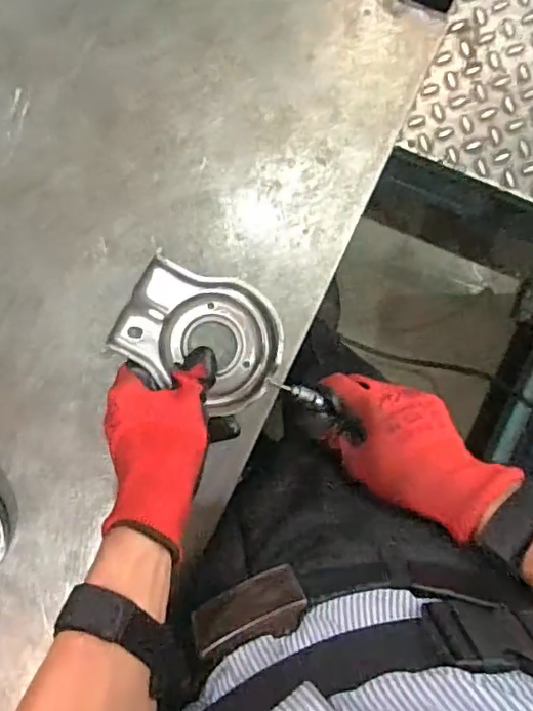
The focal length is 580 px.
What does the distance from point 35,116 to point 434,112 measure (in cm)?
66.1

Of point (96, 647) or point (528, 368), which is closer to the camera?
point (96, 647)

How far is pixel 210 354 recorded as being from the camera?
434mm

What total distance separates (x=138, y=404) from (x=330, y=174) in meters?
0.232

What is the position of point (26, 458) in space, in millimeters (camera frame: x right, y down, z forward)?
(-196, 83, 456)

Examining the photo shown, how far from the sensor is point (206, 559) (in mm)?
430

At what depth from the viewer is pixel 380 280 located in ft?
3.882

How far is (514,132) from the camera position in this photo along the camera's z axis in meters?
0.916

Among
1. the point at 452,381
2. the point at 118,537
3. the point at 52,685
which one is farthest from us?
the point at 452,381

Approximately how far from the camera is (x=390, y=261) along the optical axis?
3.869 feet

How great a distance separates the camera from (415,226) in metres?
1.199

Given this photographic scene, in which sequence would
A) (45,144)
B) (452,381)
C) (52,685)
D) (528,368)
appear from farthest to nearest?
(452,381)
(528,368)
(45,144)
(52,685)

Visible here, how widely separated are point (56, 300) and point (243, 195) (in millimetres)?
167

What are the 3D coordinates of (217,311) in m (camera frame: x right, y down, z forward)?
(-0.039, -0.035, 0.448)

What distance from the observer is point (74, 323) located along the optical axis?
44.4 centimetres

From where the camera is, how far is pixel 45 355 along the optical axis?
44.6cm

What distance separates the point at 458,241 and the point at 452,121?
1.161 feet

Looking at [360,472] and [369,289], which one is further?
[369,289]

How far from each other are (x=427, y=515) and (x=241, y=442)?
0.148 m

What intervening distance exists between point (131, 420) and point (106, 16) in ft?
1.003

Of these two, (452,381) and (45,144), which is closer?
(45,144)

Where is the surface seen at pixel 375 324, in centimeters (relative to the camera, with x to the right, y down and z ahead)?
(21.4, -6.4, 119.9)

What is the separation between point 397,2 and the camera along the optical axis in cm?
44.4
